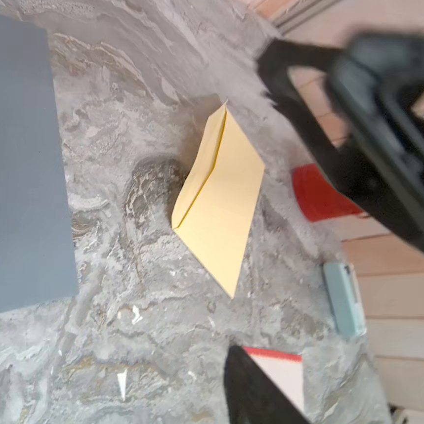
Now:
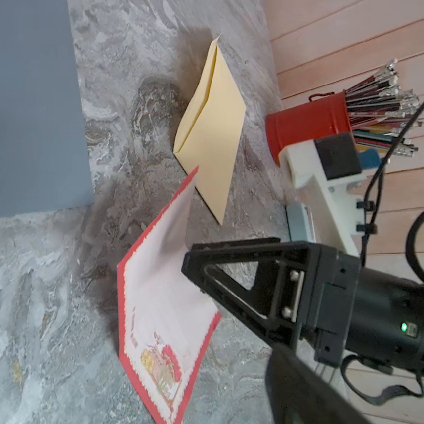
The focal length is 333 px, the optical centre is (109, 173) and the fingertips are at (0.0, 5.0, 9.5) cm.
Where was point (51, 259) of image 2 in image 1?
[31, 352]
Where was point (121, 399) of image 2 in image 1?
out of view
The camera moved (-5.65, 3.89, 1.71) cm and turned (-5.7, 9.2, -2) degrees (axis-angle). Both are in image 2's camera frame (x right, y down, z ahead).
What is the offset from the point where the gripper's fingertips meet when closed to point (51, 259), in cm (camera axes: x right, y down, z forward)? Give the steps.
In image 1: (31, 352)
Lens distortion: small
With the camera's turn undone = (31, 352) rotated by (5.7, -9.2, 2) degrees = (-29, 316)
Disparity in x = -29 - 51 = -80 px
Pixels from centre = -29 - 109 = -138 px
Depth = (focal length · move right - pixels from centre · move ahead) / disparity = (333 · (-5.65) - (-138) · 1.71) / (-80) = (-1881.45 - (-235.98)) / (-80) = -1645.47 / (-80) = 20.6 cm
Right of the camera ≈ -3.6 cm
Down from the camera ≈ 4.9 cm
From the fingertips = (right, down, depth) - fingertips = (-3.6, 4.9, 20.6) - (0.0, 5.0, 9.5) = (-3.6, -0.1, 11.1) cm
Would the fingertips close on that exact spot? no
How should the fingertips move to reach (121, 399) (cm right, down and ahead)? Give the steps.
In image 1: out of view, so can't triangulate
Depth ≈ 22.7 cm
Right of the camera ≈ 0.8 cm
Down from the camera ≈ 14.4 cm
From the fingertips = (right, down, depth) - fingertips = (0.8, 14.4, 22.7) - (0.0, 5.0, 9.5) = (0.8, 9.4, 13.2) cm
Would the fingertips close on that exact spot? no
